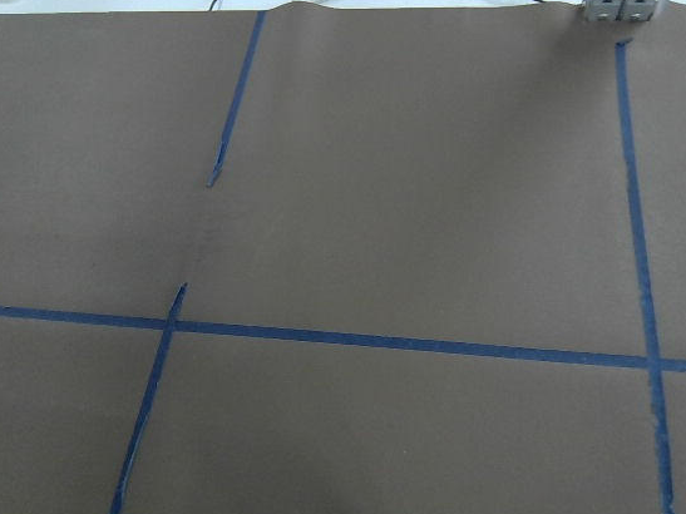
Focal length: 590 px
I want the one farther from the camera, the spot at pixel <222, 464> or the spot at pixel <117, 44>.
[A] the spot at pixel <117, 44> [B] the spot at pixel <222, 464>
[A]
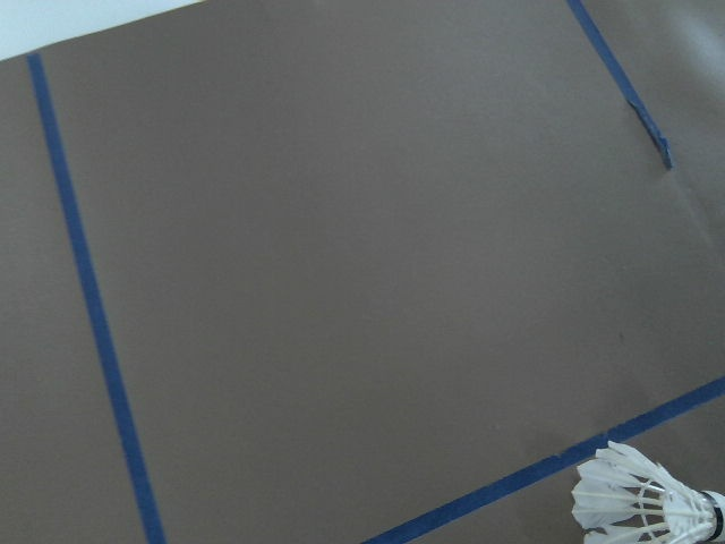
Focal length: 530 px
I want the one farther from the camera, the spot at pixel <375, 347> or the spot at pixel <702, 121>.
[A] the spot at pixel <702, 121> [B] the spot at pixel <375, 347>
[A]
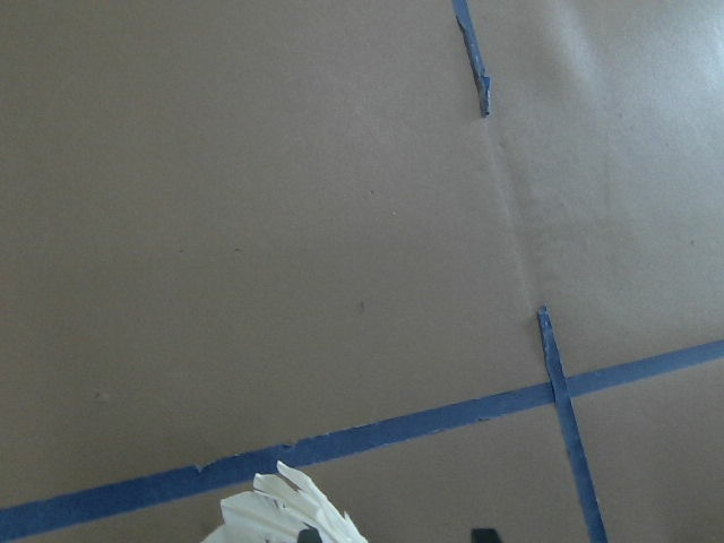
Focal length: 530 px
I want the one farther from the camera, the spot at pixel <665, 428> or the spot at pixel <229, 385>.
[A] the spot at pixel <665, 428> [B] the spot at pixel <229, 385>
[A]
